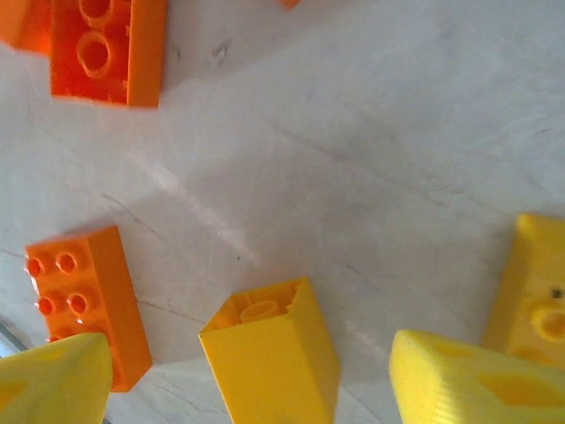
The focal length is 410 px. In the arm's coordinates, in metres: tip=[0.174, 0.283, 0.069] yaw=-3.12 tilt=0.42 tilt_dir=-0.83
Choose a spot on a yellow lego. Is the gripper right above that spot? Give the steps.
Yellow lego: at (270, 376)
Spot straight below the gripper: (279, 299)
Gap right in the picture ≈ -0.001 m
Gap up in the picture ≈ -0.023 m
Picture right, in the arm's axes = (cos(yaw), sin(yaw)) = (cos(-3.12), sin(-3.12)) = (-1.000, -0.022)
Picture up, in the arm's axes = (-sin(yaw), cos(yaw)) = (0.022, -1.000)
Move = gap right · picture right + gap up · picture up = -0.001 · (-1.000, -0.022) + (-0.023) · (0.022, -1.000) = (0.000, 0.023) m
Target = tip + move = (0.174, 0.283) + (0.000, 0.023) = (0.174, 0.306) m
Distance to move = √(0.000² + 0.023²) = 0.023 m
Lined up (within 0.02 m)? 0.023 ≥ 0.02, so no
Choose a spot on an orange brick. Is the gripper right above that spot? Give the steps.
Orange brick: at (87, 303)
Spot straight below the gripper: (279, 299)
Gap right in the picture ≈ -0.073 m
Gap up in the picture ≈ -0.010 m
Picture right, in the arm's axes = (cos(yaw), sin(yaw)) = (cos(-3.12), sin(-3.12)) = (-1.000, -0.022)
Picture up, in the arm's axes = (-sin(yaw), cos(yaw)) = (0.022, -1.000)
Move = gap right · picture right + gap up · picture up = -0.073 · (-1.000, -0.022) + (-0.010) · (0.022, -1.000) = (0.073, 0.012) m
Target = tip + move = (0.174, 0.283) + (0.073, 0.012) = (0.247, 0.295) m
Distance to move = √(0.073² + 0.012²) = 0.074 m
Lined up (within 0.02 m)? 0.074 ≥ 0.02, so no
